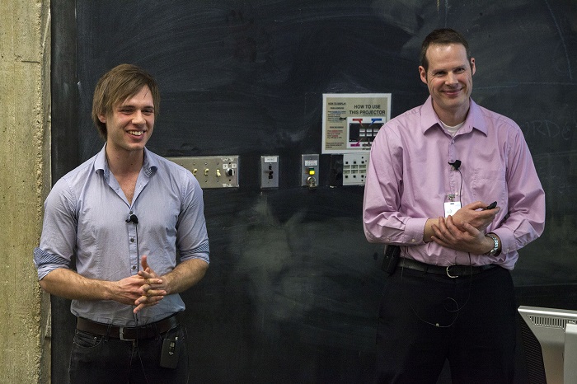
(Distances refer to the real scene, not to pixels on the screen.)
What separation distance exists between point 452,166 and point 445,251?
1.21 feet

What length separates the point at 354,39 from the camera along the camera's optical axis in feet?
13.8

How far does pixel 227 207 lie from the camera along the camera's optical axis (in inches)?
162

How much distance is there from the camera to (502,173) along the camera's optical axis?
3443 millimetres

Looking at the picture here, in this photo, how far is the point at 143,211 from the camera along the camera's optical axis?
3.04 meters

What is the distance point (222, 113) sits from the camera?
4.05m

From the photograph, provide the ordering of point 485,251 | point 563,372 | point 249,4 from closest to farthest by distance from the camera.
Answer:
point 563,372, point 485,251, point 249,4

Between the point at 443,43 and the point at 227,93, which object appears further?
the point at 227,93

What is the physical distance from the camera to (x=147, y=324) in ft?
9.96

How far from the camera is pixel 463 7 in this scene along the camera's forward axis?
4.31 meters

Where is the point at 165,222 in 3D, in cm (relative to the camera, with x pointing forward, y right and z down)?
(307, -47, 12)

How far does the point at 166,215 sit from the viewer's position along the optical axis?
3.08 metres

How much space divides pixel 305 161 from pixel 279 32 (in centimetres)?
67

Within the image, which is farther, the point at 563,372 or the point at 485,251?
the point at 485,251

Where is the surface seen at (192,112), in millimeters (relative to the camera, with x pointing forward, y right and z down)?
(4016, -475, -393)

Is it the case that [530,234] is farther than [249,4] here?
No

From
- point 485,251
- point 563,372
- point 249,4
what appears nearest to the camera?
point 563,372

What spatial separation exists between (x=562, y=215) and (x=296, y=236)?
1.51 m

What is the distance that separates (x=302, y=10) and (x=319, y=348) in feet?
5.80

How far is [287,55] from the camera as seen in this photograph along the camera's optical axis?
4117 mm

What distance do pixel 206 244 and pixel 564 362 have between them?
163cm

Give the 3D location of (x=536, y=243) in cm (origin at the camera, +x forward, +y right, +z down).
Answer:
(449, 137, 28)

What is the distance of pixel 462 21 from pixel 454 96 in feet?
3.52
